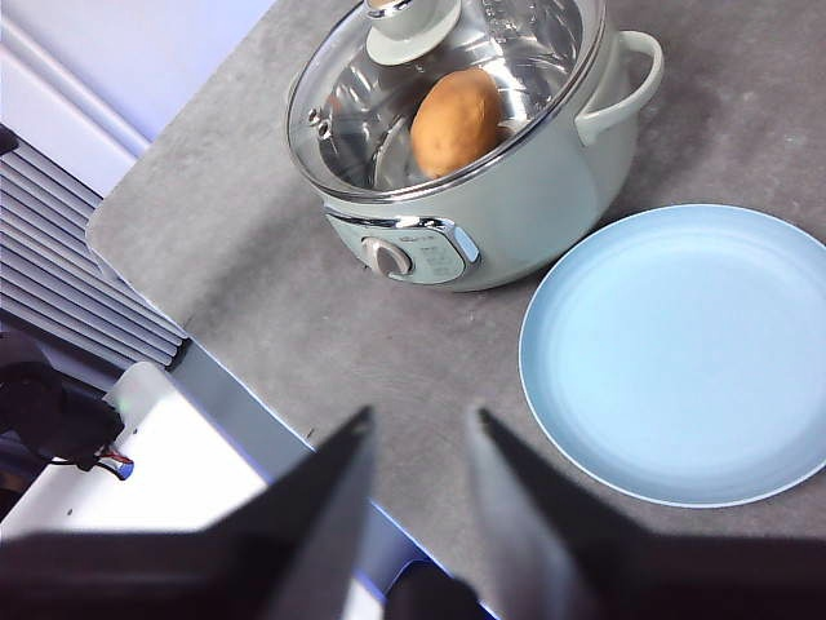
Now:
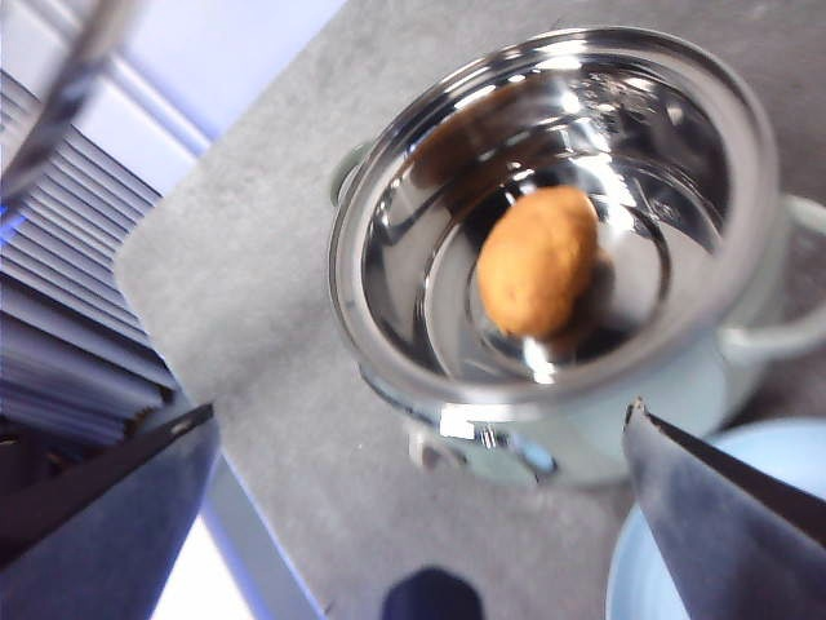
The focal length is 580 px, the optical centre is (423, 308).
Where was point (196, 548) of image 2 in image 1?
[189, 427]
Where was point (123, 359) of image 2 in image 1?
[80, 376]
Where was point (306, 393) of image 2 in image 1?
[276, 291]
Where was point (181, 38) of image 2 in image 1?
[126, 57]
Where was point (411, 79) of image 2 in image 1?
hidden
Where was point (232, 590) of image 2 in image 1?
[225, 449]
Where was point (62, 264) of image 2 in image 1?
[17, 279]
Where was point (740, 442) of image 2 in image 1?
[609, 232]
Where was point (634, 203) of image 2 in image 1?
[525, 87]
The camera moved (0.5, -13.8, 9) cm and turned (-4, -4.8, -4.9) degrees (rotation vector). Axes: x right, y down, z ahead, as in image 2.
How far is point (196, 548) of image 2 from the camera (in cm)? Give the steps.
Match in image 1: (189, 427)
Lens distortion: small
Corrected for the turn = (189, 427) rotated by (4, 4.8, 4.9) degrees = (239, 365)
Shift in y = 365 - 548 = -183 px
Pixels from centre = 365 - 308 = 57 px
Depth = (focal length * move down - pixels from centre * move ahead) / shift = (580 * (-13.8) - 57 * 9) / (-183) = (-8004 - 513) / (-183) = -8517 / (-183) = 46.5 cm
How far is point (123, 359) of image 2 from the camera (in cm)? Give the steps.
Match in image 1: (80, 376)
Lens distortion: small
Corrected for the turn = (80, 376) rotated by (4, 4.8, 4.9) degrees = (141, 307)
Shift in y = 307 - 359 = -52 px
Pixels from centre = 307 - 308 = -1 px
Depth = (focal length * move down - pixels from centre * move ahead) / shift = (580 * (-13.8) - (-1) * 9) / (-52) = (-8004 - (-9)) / (-52) = -7995 / (-52) = 153.8 cm
